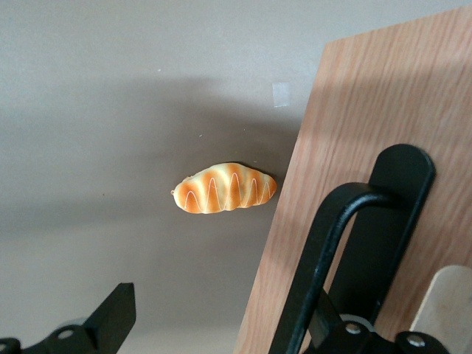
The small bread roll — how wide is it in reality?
Looks like 0.059 meters.
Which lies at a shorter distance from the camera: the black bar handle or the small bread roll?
The black bar handle sits closer.
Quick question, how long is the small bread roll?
About 0.132 meters, I think.
